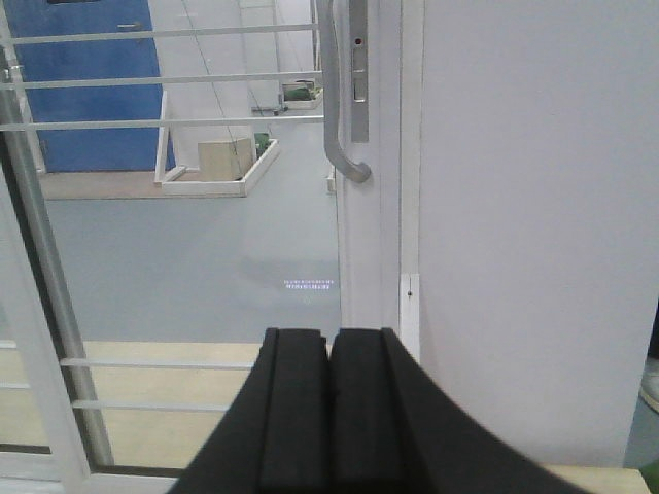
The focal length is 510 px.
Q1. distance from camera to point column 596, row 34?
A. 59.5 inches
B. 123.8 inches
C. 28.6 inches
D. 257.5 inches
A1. C. 28.6 inches

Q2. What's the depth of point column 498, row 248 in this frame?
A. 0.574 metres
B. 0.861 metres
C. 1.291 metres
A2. B. 0.861 metres

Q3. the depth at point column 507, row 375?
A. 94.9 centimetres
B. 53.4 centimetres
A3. A. 94.9 centimetres

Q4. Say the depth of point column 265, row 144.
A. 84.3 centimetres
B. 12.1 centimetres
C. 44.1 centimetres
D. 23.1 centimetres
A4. A. 84.3 centimetres

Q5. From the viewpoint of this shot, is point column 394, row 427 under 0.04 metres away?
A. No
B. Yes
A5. A. No

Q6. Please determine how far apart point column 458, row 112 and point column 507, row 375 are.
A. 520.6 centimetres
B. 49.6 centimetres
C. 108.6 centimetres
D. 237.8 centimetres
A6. B. 49.6 centimetres

